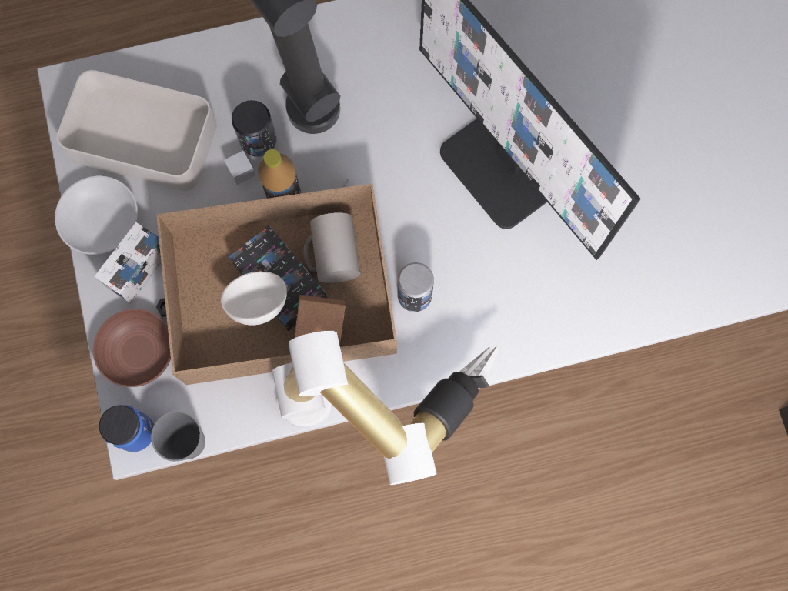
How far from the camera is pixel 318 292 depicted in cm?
189.0

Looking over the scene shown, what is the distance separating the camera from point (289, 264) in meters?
1.904

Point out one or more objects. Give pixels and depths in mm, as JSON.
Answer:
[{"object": "can", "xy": [415, 286], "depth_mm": 1832}, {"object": "bowl", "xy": [254, 298], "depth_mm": 1887}]

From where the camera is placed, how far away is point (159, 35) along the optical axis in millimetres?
2857

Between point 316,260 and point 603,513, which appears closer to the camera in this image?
point 316,260

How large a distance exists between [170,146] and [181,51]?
207 mm

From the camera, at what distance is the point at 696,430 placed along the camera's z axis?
258.9cm

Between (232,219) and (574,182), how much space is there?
0.653m

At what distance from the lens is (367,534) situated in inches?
99.59

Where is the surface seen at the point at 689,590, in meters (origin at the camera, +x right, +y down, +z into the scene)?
(0.724, 0.722, 2.495)

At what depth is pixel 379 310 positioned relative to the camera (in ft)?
6.377

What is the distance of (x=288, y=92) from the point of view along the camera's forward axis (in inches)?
76.65

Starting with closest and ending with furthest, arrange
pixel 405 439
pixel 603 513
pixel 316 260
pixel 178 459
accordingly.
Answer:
pixel 405 439, pixel 178 459, pixel 316 260, pixel 603 513

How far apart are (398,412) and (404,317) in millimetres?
707

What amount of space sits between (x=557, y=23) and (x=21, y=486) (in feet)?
5.597

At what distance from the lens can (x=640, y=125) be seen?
203.6 centimetres

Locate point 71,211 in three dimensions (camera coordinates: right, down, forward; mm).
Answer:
(-627, -164, 1983)

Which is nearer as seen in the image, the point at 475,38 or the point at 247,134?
the point at 475,38
